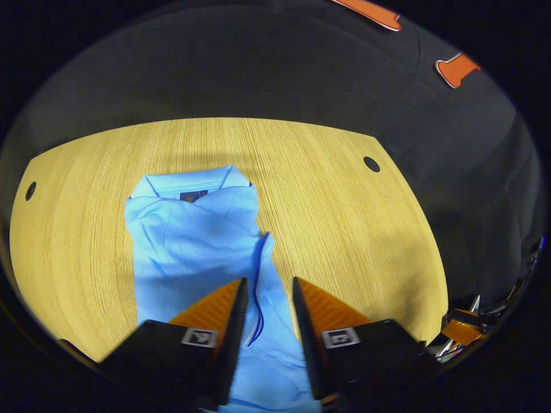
(1) Estimate how far from the lens the point at (x=243, y=129) is. No need to be exact. Say it as you would aloud.
Solution: three hundred forty-seven millimetres
(2) Say the depth of the point at (x=174, y=246). No need to be exact. Say it as you would aloud.
Solution: one hundred ninety-four millimetres
(3) How far is the point at (x=308, y=162) located from the point at (x=400, y=246)? No need to be exact. Say it as you would aloud.
Solution: two hundred seventy-eight millimetres
(4) i need the depth for the point at (x=400, y=246)
No need to be exact. Say it as you would aloud.
Solution: three hundred twelve millimetres
(5) How far does the point at (x=329, y=132) lie from the point of view of this shot? No need to be exact. Say it as you would aloud.
Solution: four hundred nineteen millimetres
(6) Please tell me the depth of the point at (x=224, y=78) as seen from the camera. No need to be exact. Say it as you would aloud.
Solution: two hundred thirty-two millimetres
(7) Please determine how far apart the point at (x=174, y=246) and the point at (x=224, y=78) are. No need to be exact. Say it as you would aloud.
Solution: three hundred eight millimetres
(8) Which is at less depth: the point at (x=308, y=162) or the point at (x=171, y=281)?
Solution: the point at (x=171, y=281)
